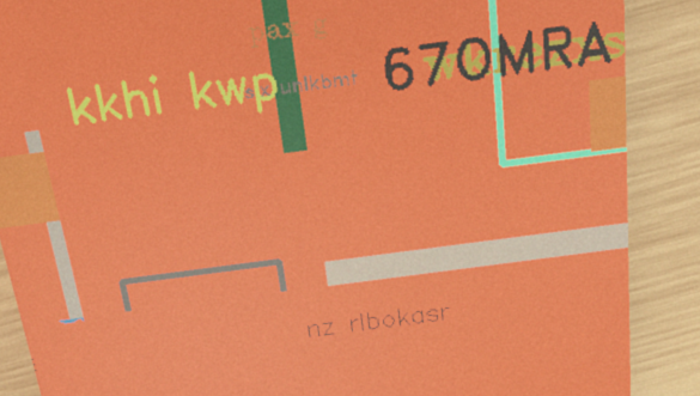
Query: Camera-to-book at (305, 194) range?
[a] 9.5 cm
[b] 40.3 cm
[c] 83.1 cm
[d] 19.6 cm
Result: [d]
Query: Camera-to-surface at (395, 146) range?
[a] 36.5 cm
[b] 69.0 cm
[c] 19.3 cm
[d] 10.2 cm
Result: [c]
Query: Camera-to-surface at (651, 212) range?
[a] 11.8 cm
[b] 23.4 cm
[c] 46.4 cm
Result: [b]
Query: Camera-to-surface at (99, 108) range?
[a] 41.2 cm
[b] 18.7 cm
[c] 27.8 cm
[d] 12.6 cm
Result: [b]
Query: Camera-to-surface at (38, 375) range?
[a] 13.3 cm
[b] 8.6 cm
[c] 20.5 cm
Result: [c]
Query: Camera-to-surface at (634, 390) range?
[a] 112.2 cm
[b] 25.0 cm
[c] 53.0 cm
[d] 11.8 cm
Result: [b]
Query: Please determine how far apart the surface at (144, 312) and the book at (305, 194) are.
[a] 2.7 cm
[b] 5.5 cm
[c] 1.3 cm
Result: [b]
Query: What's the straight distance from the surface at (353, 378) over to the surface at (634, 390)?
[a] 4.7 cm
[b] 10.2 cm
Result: [b]
